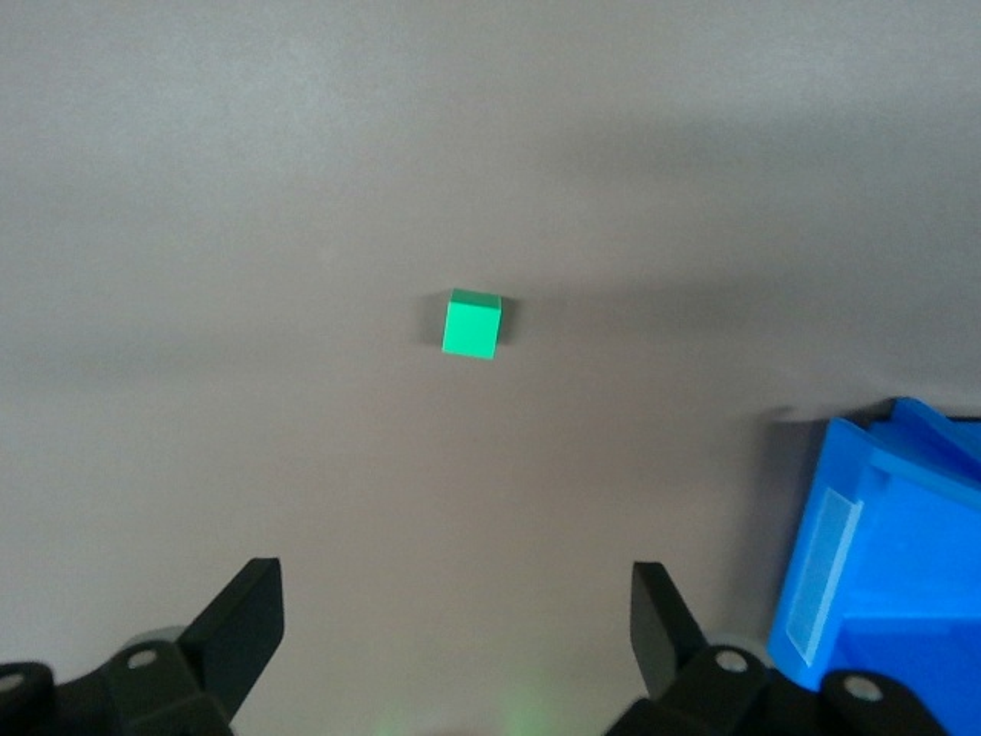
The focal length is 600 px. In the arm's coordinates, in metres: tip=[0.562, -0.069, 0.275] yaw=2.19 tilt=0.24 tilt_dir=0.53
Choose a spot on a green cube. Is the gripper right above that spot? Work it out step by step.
Green cube: pixel (471, 313)
Spot straight below the gripper: (486, 349)
Error right in the image ≈ -0.010 m
Error up in the image ≈ 0.024 m
Image right, in the arm's axes = (cos(yaw), sin(yaw)) = (cos(2.19), sin(2.19)) = (-0.580, 0.814)
Image up, in the arm's axes = (-sin(yaw), cos(yaw)) = (-0.814, -0.580)
Move = error right · image right + error up · image up = -0.010 · (-0.580, 0.814) + 0.024 · (-0.814, -0.580) = (-0.014, -0.022) m
Target = tip + move = (0.562, -0.069) + (-0.014, -0.022) = (0.548, -0.091) m
Distance to move = √((-0.014)² + (-0.022)²) = 0.026 m
Lined up (within 0.02 m)? 0.026 ≥ 0.02, so no
